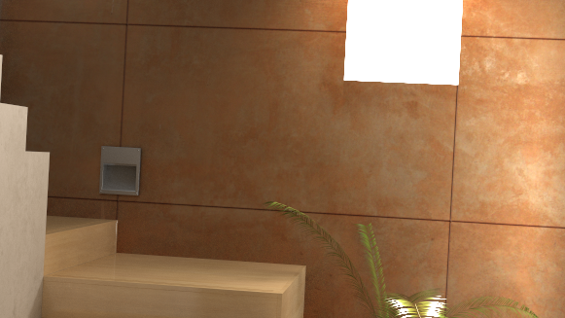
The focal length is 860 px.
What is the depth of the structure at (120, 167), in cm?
477.1
